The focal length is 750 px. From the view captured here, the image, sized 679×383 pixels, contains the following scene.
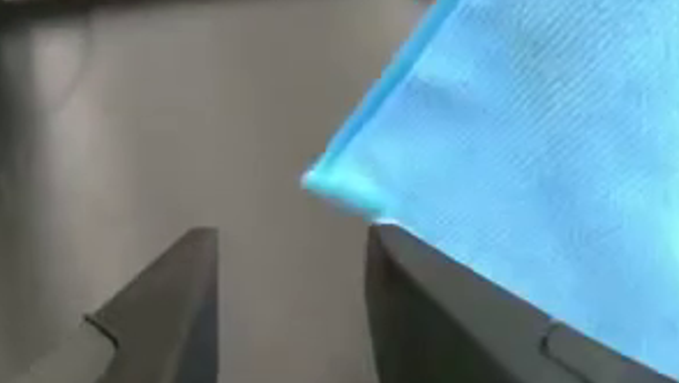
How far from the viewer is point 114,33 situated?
47.8cm

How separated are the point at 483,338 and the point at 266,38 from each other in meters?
0.441

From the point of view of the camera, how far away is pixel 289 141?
1.369 feet

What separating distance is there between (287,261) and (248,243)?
0.021 meters

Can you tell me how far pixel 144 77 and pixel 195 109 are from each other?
0.046m

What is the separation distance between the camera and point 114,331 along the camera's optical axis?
0.070m

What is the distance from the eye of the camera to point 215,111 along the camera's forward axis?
430 millimetres

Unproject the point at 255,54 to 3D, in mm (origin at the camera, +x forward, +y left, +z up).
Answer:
(479, 56, 90)

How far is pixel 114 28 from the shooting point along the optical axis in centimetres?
48.3

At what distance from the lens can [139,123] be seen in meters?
0.412

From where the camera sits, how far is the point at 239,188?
1.263 ft

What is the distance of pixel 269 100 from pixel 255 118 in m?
0.021

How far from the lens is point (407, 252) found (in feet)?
0.321

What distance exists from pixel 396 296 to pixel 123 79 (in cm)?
38.5

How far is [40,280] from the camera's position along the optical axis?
323 millimetres

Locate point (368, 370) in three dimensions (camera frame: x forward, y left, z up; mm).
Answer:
(315, -10, -72)

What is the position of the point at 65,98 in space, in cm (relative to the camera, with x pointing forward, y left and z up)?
(42.1, 16.2, 5.5)

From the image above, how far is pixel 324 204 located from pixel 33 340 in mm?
156
